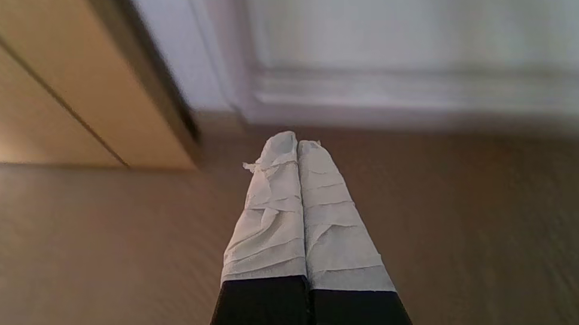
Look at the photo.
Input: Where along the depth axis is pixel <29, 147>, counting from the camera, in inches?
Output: 28.9 in
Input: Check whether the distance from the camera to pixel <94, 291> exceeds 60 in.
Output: No
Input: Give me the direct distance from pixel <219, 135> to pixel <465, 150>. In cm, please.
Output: 48.7 cm
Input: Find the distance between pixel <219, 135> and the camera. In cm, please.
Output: 81.7 cm
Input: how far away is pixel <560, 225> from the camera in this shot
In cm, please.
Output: 70.2 cm
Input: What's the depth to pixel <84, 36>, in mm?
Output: 440 mm
